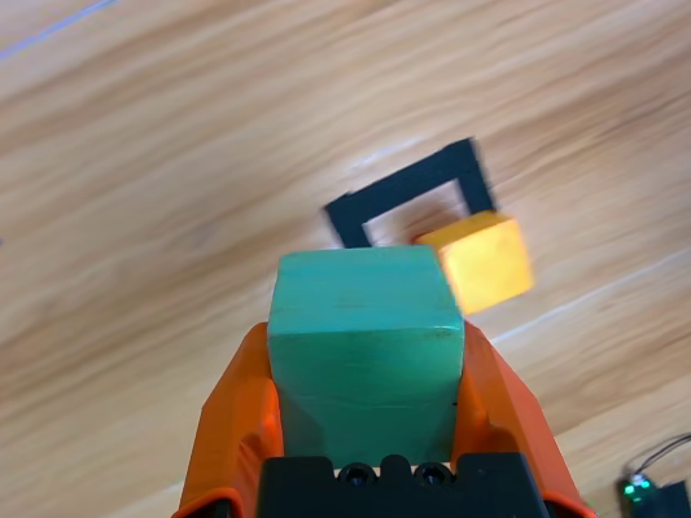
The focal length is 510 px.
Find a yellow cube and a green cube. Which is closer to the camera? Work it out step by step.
Yellow cube: at (479, 260), depth ~ 25.2 cm
Green cube: at (364, 343), depth ~ 11.8 cm
Compare the depths: 11.8 < 25.2
Closer to the camera: green cube
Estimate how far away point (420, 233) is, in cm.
32.6
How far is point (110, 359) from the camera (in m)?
0.33
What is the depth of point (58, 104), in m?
0.29
